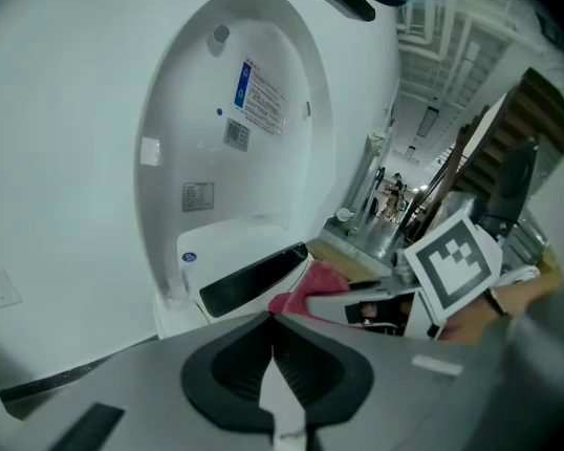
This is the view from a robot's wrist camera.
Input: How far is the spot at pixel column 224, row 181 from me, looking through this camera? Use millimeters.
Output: Approx. 226 millimetres.
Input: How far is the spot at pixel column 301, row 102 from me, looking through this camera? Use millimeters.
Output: Approx. 331 millimetres.
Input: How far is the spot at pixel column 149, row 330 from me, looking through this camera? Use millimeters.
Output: Approx. 350 millimetres.
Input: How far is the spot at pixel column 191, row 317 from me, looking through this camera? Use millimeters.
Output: Approx. 161 millimetres.
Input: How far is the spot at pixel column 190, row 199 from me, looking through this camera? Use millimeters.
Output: Approx. 184 millimetres.
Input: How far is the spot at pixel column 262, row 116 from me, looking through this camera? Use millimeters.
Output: Approx. 254 millimetres.
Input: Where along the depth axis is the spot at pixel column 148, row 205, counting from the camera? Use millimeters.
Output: Approx. 136 millimetres.
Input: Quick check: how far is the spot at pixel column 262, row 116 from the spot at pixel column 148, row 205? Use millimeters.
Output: Approx. 235 millimetres.
